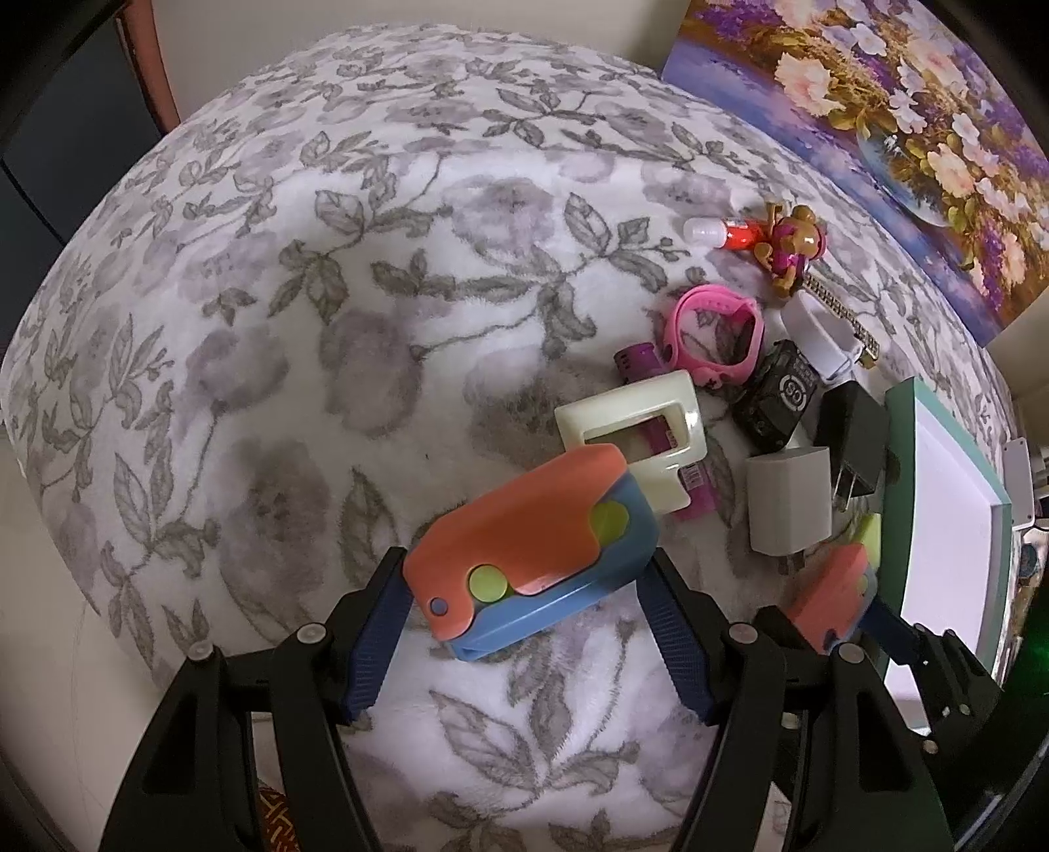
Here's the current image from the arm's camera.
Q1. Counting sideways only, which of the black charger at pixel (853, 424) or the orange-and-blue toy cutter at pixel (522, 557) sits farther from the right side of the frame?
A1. the orange-and-blue toy cutter

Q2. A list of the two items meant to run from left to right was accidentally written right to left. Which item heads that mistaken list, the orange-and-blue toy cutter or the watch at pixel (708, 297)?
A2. the watch

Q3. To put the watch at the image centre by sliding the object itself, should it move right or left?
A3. left

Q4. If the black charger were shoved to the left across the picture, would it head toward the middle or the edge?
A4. the middle

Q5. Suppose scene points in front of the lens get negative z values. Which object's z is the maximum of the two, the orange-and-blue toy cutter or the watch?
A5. the orange-and-blue toy cutter

